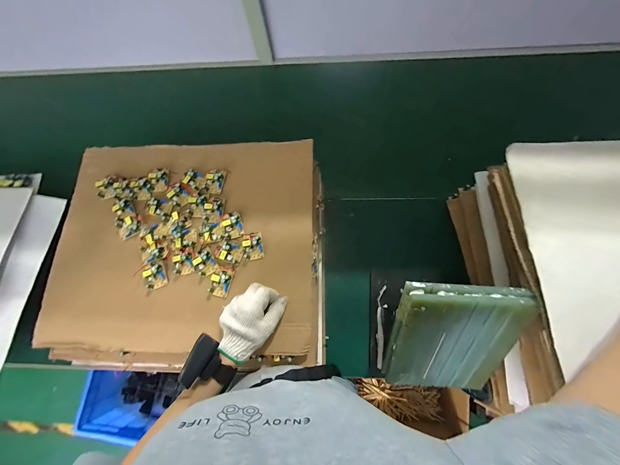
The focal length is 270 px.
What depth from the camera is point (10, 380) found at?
1.218m

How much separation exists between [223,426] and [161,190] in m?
0.468

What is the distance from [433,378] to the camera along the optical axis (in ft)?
1.619

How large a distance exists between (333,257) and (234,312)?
0.839ft

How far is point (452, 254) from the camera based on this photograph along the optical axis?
562 millimetres

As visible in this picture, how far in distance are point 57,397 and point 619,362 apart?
1876 mm

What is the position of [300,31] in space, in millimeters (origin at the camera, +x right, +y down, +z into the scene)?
(-25, -505, 671)

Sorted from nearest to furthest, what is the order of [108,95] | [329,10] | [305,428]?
[305,428]
[329,10]
[108,95]

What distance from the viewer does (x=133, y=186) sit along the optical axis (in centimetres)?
54.5

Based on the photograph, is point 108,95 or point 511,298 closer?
point 511,298

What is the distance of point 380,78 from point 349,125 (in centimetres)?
14.7

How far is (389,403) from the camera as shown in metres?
1.086

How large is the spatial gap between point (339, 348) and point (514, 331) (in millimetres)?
309

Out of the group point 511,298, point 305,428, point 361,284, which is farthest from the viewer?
point 361,284

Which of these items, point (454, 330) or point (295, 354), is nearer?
point (454, 330)

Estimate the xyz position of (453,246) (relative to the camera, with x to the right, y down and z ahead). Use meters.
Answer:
(0.303, 0.030, 0.566)

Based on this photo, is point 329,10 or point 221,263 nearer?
point 221,263

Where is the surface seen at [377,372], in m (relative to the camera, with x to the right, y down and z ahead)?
(0.135, 0.278, 0.531)

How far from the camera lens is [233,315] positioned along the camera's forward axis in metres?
0.435

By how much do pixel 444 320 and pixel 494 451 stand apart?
0.212 metres

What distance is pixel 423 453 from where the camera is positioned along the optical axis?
20.2 centimetres

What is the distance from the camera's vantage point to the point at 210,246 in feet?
1.702

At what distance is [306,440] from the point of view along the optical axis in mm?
232
